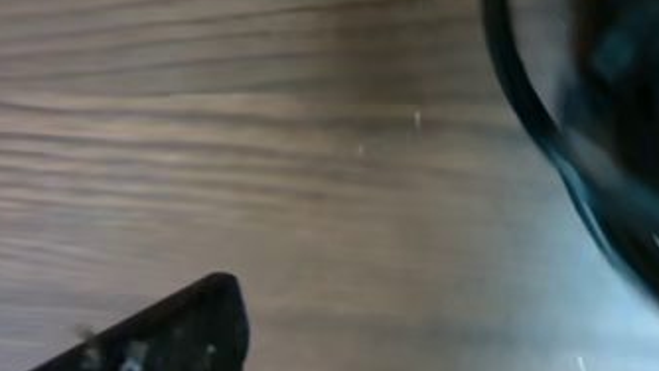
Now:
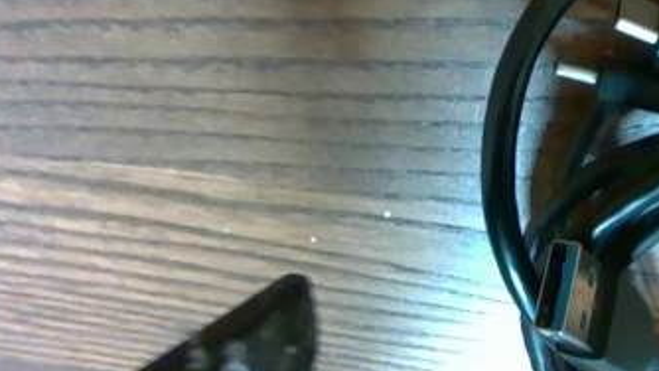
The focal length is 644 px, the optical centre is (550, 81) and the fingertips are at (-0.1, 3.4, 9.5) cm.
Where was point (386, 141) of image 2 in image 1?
[410, 43]
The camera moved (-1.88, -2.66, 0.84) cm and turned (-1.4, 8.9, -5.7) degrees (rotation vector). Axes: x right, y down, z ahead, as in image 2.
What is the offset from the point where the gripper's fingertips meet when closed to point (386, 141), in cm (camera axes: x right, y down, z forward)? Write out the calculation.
Match in image 1: (410, 43)
Lens distortion: small
Corrected for the turn = (410, 43) rotated by (1.4, -8.9, 5.7) degrees = (306, 5)
Shift in y = 5 - 141 = -136 px
Pixels from centre = 5 - 81 = -76 px
Depth = (focal length * move down - pixels from centre * move ahead) / shift = (644 * (-2.66) - (-76) * 0.84) / (-136) = (-1713.04 - (-63.84)) / (-136) = -1649.2 / (-136) = 12.1 cm
Right of the camera = (x - centre x) * depth / focal length = (386 - 550) * 12.1 / 644 = -3.1 cm
Down from the camera = (y - centre y) * depth / focal length = (141 - 81) * 12.1 / 644 = 1.1 cm
Offset = (right, down, depth) - fingertips = (-3.1, 1.1, 12.1) - (-0.1, 3.4, 9.5) = (-3.0, -2.3, 2.6) cm
Is that point where the fingertips would close? no
